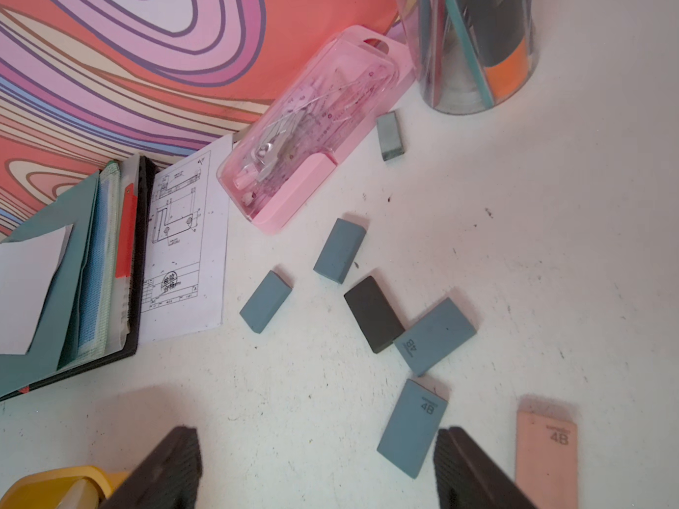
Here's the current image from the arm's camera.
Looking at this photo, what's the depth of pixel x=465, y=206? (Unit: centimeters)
24.4 cm
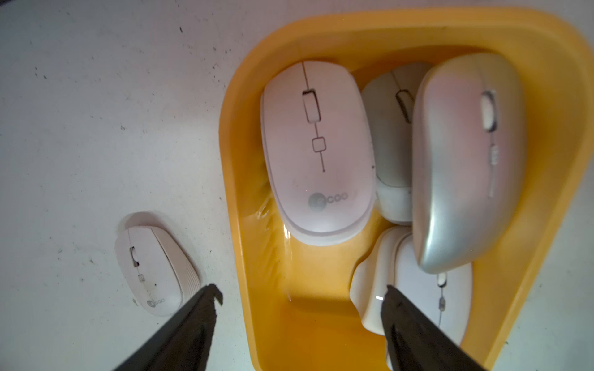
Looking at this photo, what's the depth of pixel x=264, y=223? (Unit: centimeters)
14.6 cm
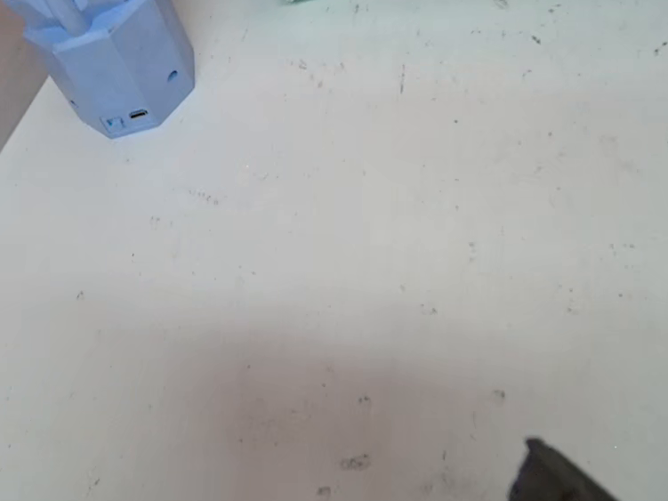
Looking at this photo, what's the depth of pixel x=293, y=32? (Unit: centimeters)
27.0 cm
